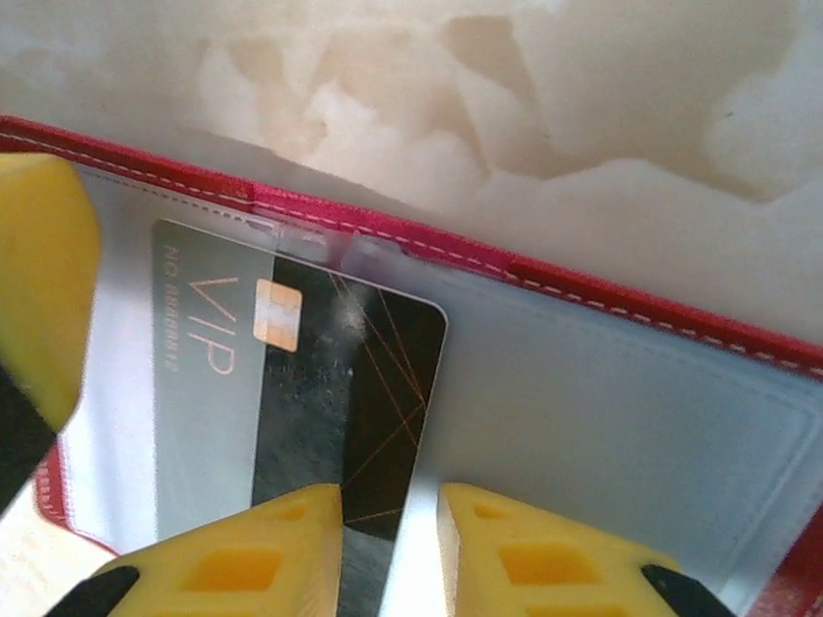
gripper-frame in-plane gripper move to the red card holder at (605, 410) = 33 mm to the right, 22 mm up
